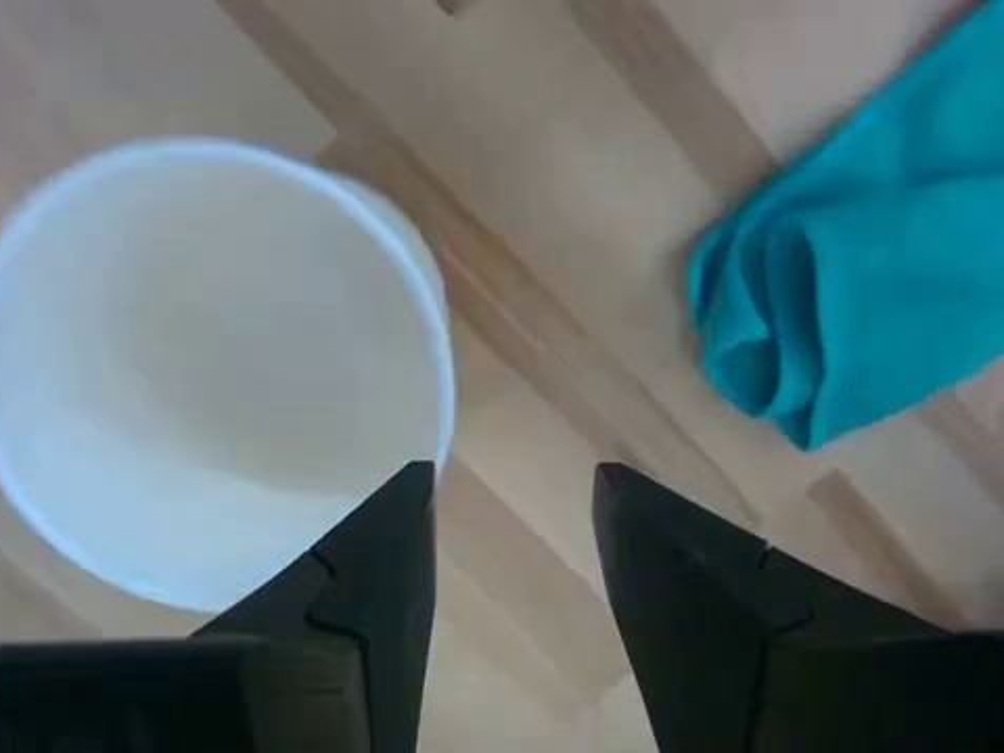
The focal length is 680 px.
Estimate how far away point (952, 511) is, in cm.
23.1
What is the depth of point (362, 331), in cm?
19.0
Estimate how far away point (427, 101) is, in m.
0.194
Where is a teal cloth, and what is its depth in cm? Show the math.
Location: (938, 239)
Edges: (883, 91), (994, 357)
Size in the image = sqrt((994 - 883)**2 + (357 - 91)**2) = 288 px
Actual size ~ 8.6 cm
Depth = focal length * actual size / size in the image = 680 * 8.6 / 288 = 20.3 cm
